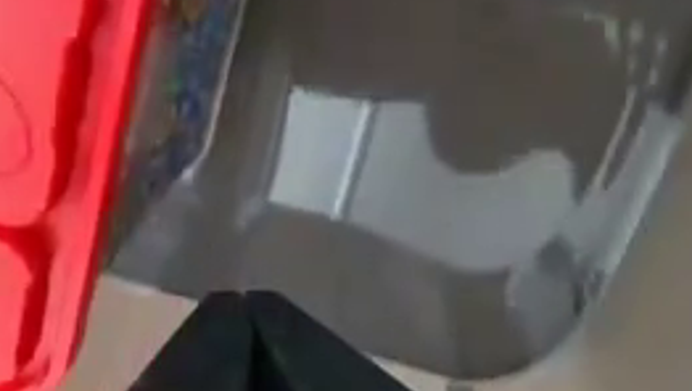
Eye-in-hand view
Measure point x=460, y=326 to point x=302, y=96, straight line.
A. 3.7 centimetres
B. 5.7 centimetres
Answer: B
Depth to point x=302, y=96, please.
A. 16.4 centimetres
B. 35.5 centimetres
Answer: A
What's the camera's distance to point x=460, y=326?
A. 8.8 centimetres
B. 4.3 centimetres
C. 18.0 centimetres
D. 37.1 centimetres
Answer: C
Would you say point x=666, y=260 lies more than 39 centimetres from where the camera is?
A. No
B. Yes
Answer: A
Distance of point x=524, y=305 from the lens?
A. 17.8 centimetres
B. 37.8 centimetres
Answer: A
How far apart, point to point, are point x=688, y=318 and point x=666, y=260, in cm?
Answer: 1.3 centimetres
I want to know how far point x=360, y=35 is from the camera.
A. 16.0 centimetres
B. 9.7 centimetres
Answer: A
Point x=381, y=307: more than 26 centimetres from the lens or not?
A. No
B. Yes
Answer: A
